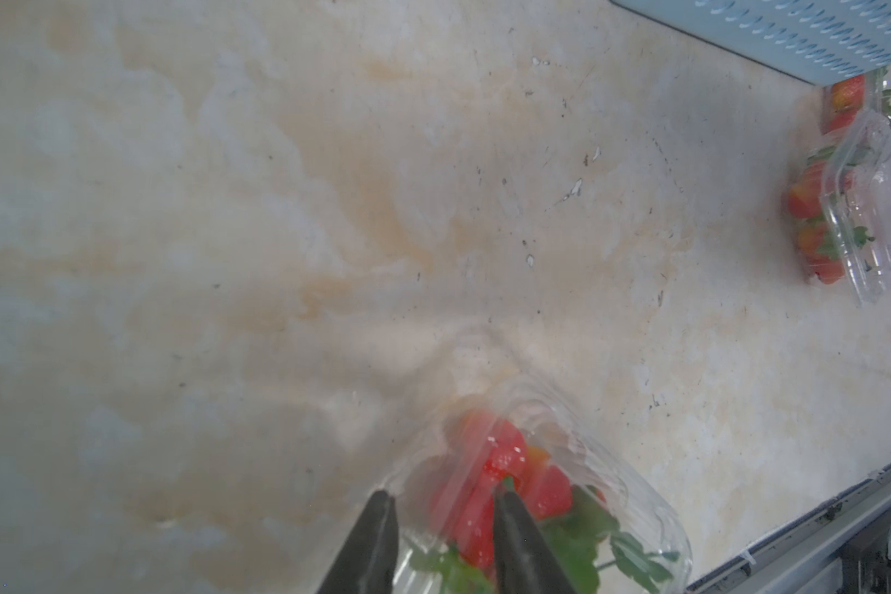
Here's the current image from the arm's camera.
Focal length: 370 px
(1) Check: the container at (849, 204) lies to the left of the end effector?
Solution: No
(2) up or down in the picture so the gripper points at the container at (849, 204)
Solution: Up
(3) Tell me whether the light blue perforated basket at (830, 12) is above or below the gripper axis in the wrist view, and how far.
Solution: Up: 0.122 m
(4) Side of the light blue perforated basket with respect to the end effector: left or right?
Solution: Right
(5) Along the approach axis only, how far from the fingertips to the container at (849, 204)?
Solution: 0.181 m
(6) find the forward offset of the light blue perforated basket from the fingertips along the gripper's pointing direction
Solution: 0.169 m
